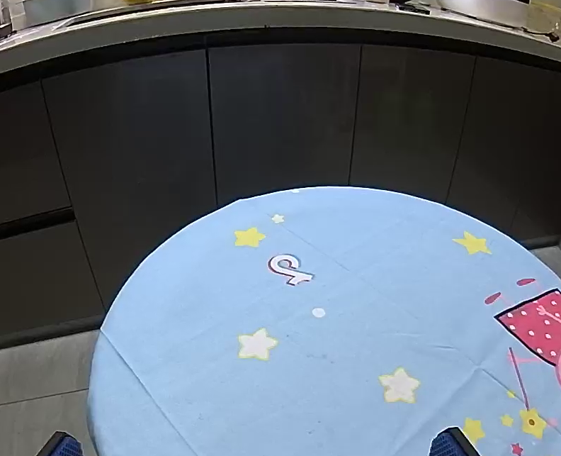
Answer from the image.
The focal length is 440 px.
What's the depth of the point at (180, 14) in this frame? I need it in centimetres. 77.5 cm
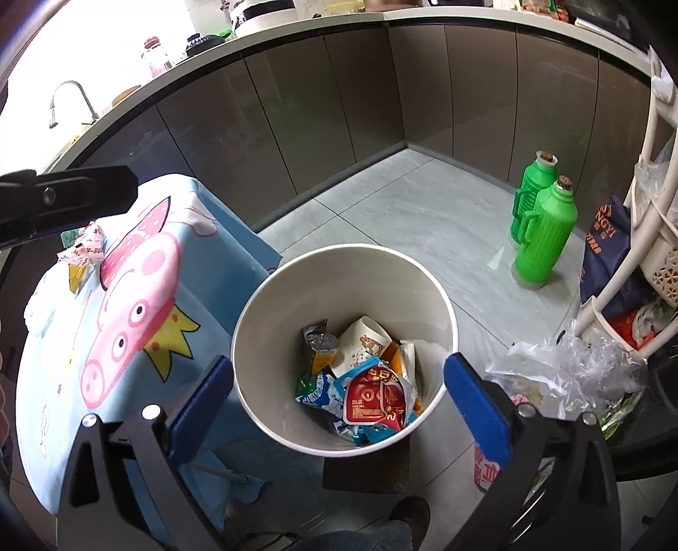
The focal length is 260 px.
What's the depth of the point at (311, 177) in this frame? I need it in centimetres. 110.0 cm
